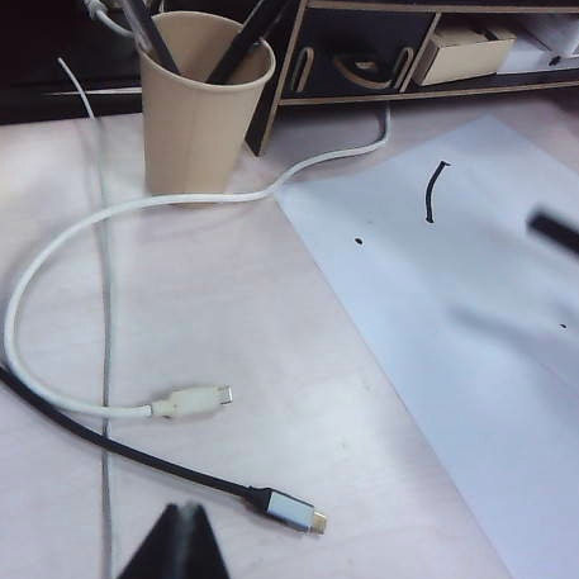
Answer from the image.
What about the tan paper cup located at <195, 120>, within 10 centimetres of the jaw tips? nope
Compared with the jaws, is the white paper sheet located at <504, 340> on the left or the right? right
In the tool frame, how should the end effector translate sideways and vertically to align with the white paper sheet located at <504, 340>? right: 16.5 centimetres, down: 11.4 centimetres
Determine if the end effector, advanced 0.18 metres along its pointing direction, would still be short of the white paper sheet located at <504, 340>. yep
